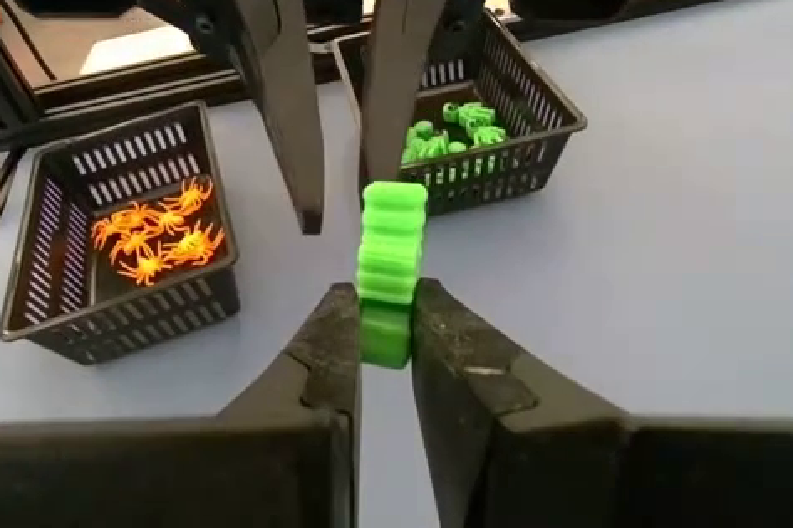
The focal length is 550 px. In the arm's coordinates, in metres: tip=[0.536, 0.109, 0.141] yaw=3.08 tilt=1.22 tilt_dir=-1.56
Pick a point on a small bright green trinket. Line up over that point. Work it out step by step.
Small bright green trinket: at (388, 252)
Where the gripper would land: (383, 314)
Error right in the image ≈ 0.003 m
Error up in the image ≈ -0.001 m
Image right, in the arm's axes = (cos(yaw), sin(yaw)) = (cos(3.08), sin(3.08)) = (-0.998, 0.062)
Image up, in the arm's axes = (-sin(yaw), cos(yaw)) = (-0.062, -0.998)
Move = error right · image right + error up · image up = 0.003 · (-0.998, 0.062) + (-0.001) · (-0.062, -0.998) = (-0.003, 0.001) m
New position = tip + move = (0.536, 0.109) + (-0.003, 0.001) = (0.533, 0.110) m
Distance to move = √((-0.003)² + 0.001²) = 0.003 m
Lined up already (within 0.02 m)? 0.003 < 0.02, so yes
